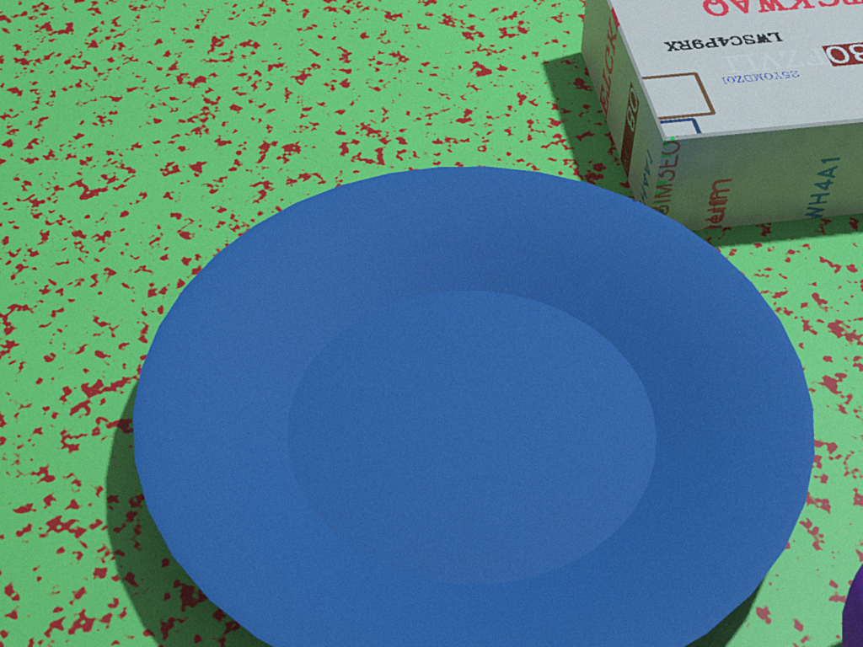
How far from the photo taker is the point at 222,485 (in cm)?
32.7

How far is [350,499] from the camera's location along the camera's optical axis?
0.334 meters

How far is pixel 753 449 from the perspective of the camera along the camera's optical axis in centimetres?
33.1

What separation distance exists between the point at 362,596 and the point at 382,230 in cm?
12.2

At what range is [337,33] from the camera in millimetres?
477

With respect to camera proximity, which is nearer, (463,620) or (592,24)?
(463,620)

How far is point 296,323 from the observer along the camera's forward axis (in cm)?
36.9

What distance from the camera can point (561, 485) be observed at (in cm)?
33.7

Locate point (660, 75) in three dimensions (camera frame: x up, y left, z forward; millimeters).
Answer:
(75, -69, 395)

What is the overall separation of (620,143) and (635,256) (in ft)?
0.200

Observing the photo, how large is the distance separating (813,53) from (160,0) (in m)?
0.240

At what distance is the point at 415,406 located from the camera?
1.163 feet

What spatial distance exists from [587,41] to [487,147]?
5.9 centimetres

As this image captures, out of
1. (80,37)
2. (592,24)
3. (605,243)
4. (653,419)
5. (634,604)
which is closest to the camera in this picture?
(634,604)

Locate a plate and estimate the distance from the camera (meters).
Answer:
(473, 420), 0.351 meters

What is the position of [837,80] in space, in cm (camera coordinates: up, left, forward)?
(7.3, -12.2, 39.3)

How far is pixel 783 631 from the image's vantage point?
0.313 meters

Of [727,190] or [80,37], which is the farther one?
[80,37]
